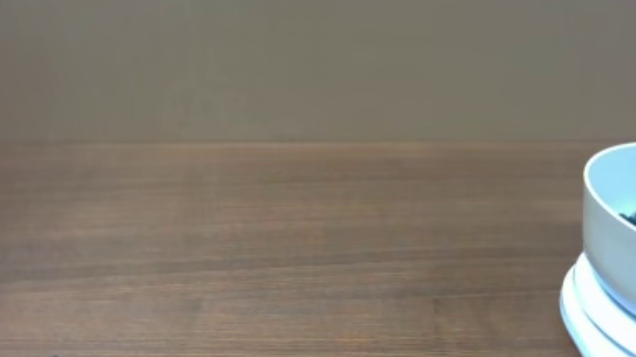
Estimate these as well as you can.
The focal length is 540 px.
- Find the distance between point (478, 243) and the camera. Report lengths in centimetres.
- 44.0 cm
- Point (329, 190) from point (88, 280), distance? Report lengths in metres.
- 0.230 m
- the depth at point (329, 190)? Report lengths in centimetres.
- 52.3 cm
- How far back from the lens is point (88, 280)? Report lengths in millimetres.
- 398 mm
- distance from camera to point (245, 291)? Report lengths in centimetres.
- 38.6 cm
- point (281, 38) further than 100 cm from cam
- No
